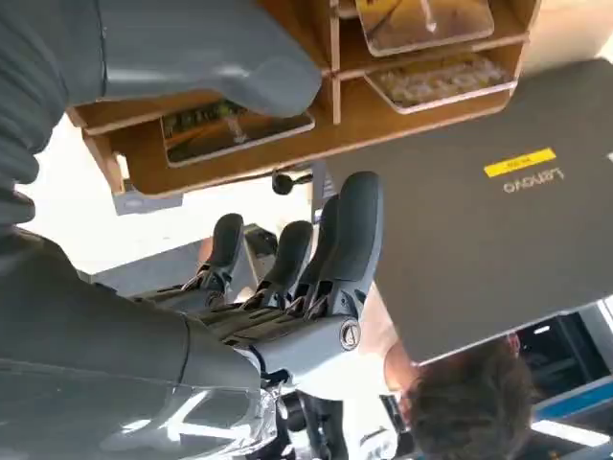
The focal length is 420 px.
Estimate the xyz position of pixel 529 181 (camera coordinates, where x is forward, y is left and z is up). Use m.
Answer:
(0.397, -0.218, 0.047)

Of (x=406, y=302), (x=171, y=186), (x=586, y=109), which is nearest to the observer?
(x=171, y=186)

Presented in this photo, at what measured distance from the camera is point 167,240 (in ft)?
1.884

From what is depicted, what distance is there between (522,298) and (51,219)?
45.5 cm

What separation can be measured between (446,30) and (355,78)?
0.061 m

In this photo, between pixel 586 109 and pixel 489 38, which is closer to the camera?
pixel 489 38

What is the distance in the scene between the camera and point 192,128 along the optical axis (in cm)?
16.9

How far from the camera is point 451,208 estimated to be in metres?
0.386

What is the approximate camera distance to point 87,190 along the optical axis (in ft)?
1.317

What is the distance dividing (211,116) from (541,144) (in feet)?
1.247

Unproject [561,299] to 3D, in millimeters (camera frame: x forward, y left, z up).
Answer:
(332, -210, -57)

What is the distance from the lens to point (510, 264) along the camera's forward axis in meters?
0.353

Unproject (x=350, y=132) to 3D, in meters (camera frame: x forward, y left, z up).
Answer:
(0.208, -0.022, 0.049)

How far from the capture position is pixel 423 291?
0.344 m

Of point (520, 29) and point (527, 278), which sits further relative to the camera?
point (527, 278)

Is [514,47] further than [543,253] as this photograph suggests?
No

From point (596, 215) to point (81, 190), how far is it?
48.3cm

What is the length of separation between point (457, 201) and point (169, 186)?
11.27 inches

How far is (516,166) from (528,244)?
0.299 ft

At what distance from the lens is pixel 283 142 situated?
0.665ft

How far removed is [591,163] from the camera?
404 millimetres

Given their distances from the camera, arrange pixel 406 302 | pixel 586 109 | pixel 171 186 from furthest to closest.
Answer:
pixel 586 109, pixel 406 302, pixel 171 186

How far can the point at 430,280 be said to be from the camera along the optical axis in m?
0.349
